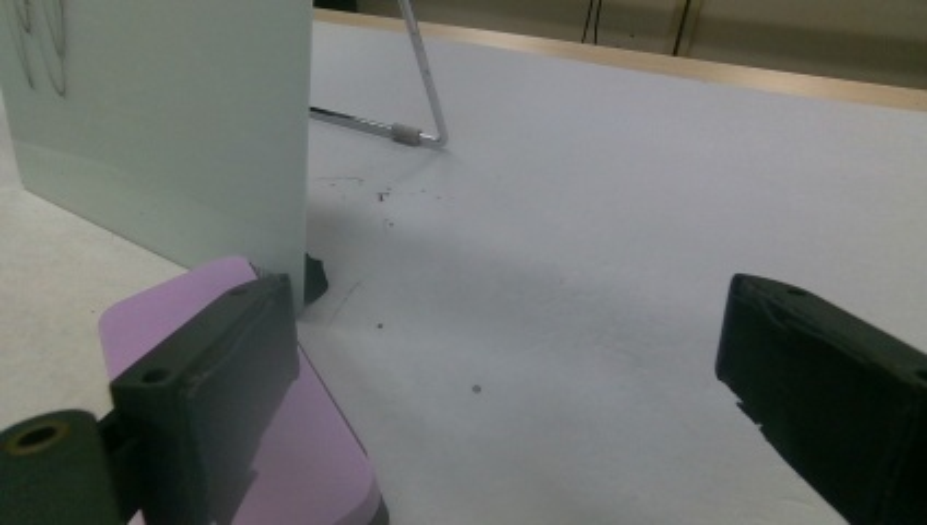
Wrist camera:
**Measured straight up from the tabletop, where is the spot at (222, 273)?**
Approx. 2.8 cm

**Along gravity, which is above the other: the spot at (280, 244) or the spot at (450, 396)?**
The spot at (280, 244)

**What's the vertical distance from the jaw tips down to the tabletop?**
Approx. 6.1 cm

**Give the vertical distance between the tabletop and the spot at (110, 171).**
Approx. 3.0 cm

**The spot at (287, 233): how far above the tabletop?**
Approx. 3.4 cm

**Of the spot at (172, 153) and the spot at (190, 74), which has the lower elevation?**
The spot at (172, 153)

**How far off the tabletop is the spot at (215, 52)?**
Approx. 8.7 cm

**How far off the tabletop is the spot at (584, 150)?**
Approx. 0.0 cm

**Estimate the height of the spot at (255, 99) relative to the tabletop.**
Approx. 7.6 cm

